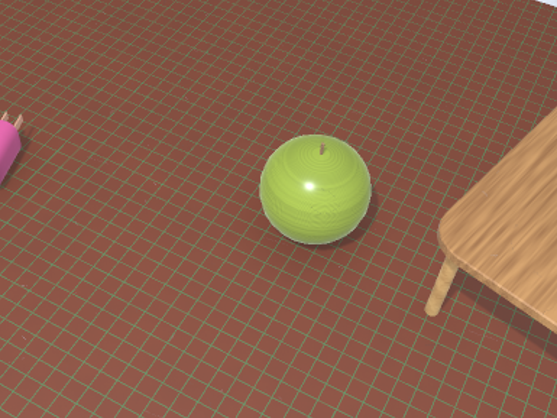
Q: Now determine: the point at (524, 156) or the point at (356, 125), which is farther from the camera? Return JSON.
A: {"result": "point at (356, 125)"}
Q: What distance separates the point at (554, 149) from the camera in metres? Return JSON.
A: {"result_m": 0.549}
Q: What's the z-distance of the point at (282, 250) from the camera in metres? Return JSON.
A: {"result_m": 0.592}
